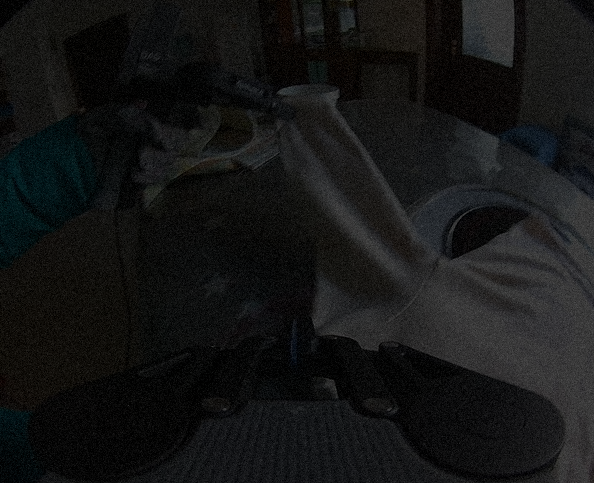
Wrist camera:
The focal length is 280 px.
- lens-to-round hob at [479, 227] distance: 26.3 cm
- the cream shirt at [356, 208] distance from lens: 22.9 cm
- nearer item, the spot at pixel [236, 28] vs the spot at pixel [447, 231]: the spot at pixel [447, 231]
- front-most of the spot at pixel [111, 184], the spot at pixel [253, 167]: the spot at pixel [111, 184]
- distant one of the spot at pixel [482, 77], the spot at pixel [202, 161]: the spot at pixel [482, 77]
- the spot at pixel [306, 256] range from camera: 25.0 cm
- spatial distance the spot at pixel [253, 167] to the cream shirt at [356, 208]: 21.3 cm
